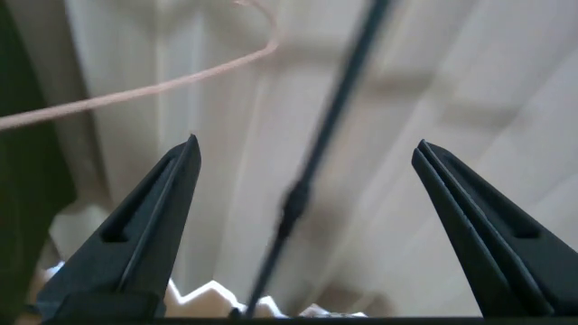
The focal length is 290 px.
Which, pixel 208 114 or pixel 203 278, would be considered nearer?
pixel 208 114

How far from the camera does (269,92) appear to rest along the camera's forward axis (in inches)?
21.25

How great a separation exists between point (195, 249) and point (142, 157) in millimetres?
392

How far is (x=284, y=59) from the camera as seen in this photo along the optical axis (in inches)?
19.50

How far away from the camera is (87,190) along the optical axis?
740 millimetres

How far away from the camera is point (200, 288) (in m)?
1.01

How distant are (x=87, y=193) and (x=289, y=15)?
669 millimetres

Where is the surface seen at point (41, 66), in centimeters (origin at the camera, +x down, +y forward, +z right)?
(-16.8, 50.5, -42.5)

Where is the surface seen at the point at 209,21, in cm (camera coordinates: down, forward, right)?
(-22.0, 45.4, -12.0)

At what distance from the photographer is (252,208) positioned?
77.5 cm

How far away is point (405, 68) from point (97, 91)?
0.57 meters

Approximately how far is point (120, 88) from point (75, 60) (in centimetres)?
8.0

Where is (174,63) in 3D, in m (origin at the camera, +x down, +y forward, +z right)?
(-0.170, 0.504, -0.192)

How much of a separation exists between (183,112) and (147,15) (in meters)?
0.18

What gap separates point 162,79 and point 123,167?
10.73 inches

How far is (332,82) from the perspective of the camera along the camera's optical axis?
0.52 meters

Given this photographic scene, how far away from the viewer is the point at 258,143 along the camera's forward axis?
2.042 ft

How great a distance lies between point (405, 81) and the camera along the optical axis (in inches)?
20.89

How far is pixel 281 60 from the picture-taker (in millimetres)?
498

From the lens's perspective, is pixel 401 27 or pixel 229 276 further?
pixel 229 276

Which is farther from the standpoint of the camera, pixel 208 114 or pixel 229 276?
pixel 229 276
